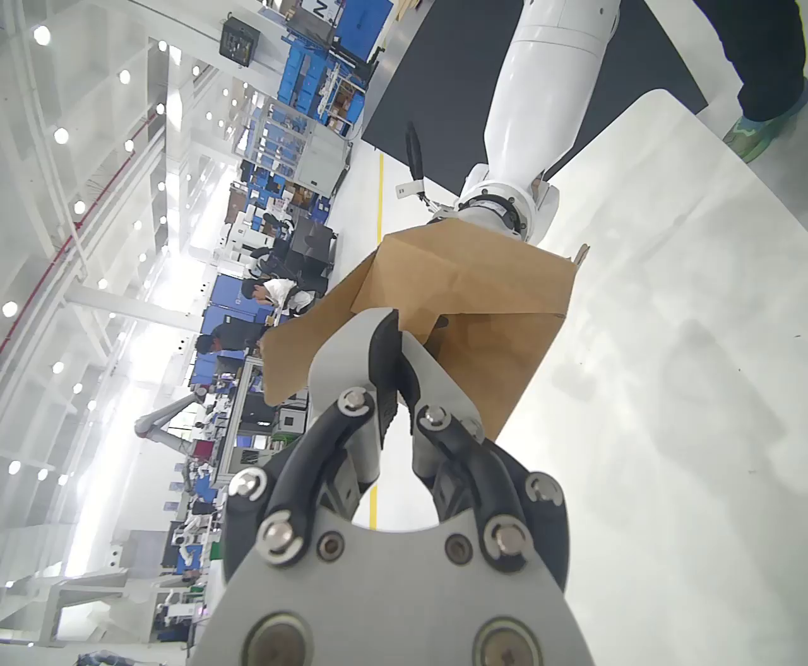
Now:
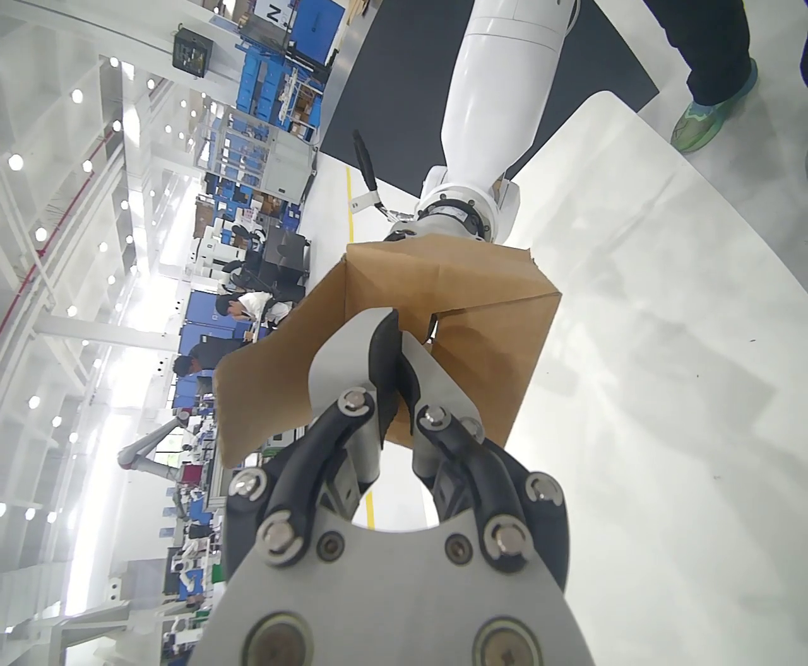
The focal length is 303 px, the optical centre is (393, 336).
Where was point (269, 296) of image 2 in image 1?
[293, 284]
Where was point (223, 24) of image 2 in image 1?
[271, 15]
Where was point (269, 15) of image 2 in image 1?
[315, 10]
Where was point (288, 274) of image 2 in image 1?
[313, 265]
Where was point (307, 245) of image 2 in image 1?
[333, 237]
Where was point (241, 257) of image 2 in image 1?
[269, 244]
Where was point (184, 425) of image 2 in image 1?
[201, 401]
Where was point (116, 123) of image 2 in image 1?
[159, 106]
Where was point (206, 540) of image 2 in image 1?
[208, 517]
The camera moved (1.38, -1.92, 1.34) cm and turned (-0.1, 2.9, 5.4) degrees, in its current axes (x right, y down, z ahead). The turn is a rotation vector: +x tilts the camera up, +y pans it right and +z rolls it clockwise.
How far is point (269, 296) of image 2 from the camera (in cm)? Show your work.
Same point in image 1: (293, 284)
Lens distortion: small
With the camera's turn undone = (293, 284) rotated by (0.1, -2.9, -5.4) degrees = (271, 293)
Parallax in y = 293 - 296 = -3 px, too small to triangulate
Depth by eye ≈ 320.2 cm
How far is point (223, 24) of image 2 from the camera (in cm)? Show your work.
Same point in image 1: (271, 15)
Lens distortion: too large to triangulate
Depth by eye ≈ 451.4 cm
